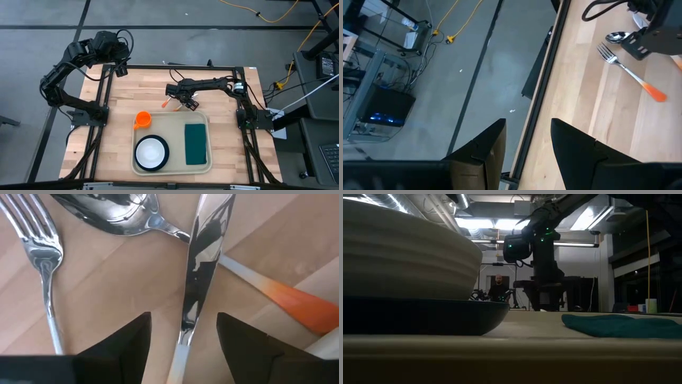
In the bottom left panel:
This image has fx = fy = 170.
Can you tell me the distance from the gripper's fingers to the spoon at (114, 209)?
8 centimetres
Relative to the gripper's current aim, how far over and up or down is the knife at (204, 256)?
Right by 1 centimetre / up by 4 centimetres
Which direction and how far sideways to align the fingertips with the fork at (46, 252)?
Left by 9 centimetres
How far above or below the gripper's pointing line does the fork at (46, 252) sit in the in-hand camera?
Up by 4 centimetres
